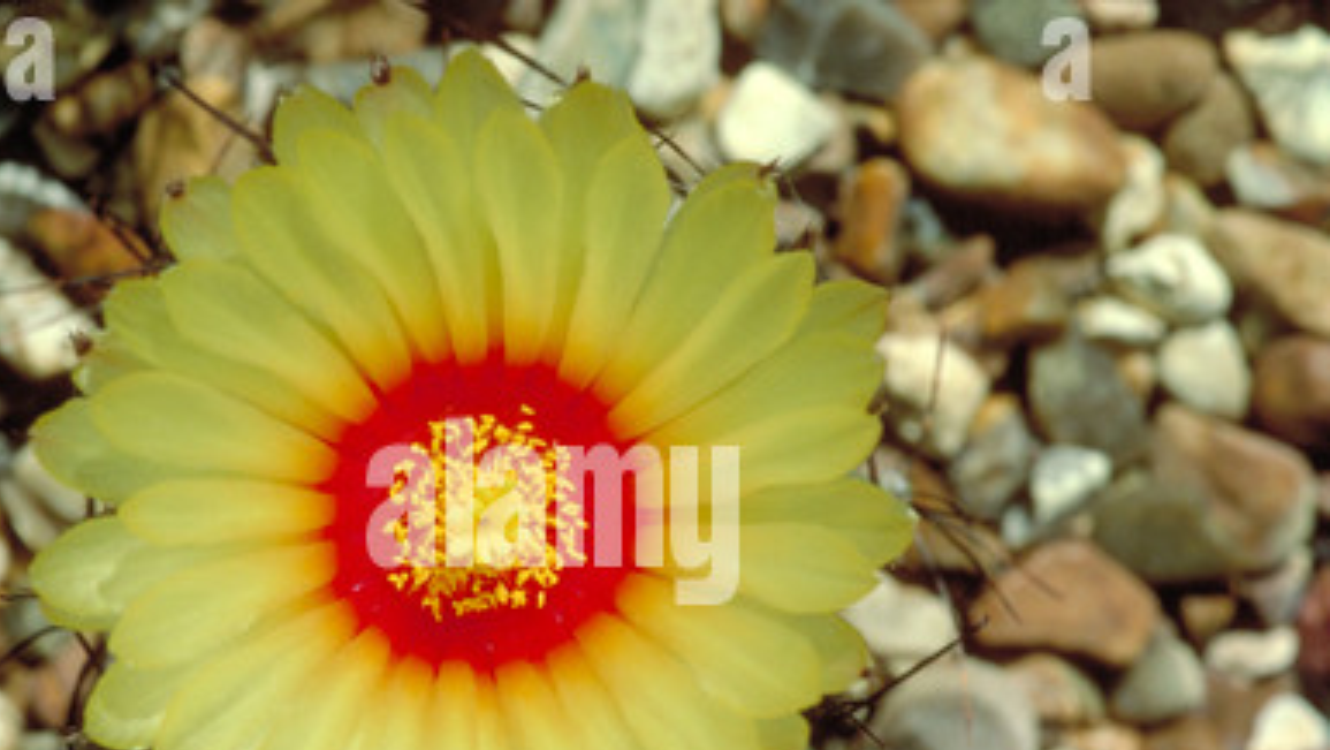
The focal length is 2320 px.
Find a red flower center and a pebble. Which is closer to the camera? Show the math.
Red flower center: pixel (481, 513), depth ≈ 17.8 cm
Pebble: pixel (1007, 139), depth ≈ 22.7 cm
Comparison: 17.8 < 22.7
Closer: red flower center
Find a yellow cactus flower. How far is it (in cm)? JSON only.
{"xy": [468, 506], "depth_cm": 17.8}
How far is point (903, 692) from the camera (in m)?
0.23
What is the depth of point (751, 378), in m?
0.17
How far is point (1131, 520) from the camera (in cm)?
23.4
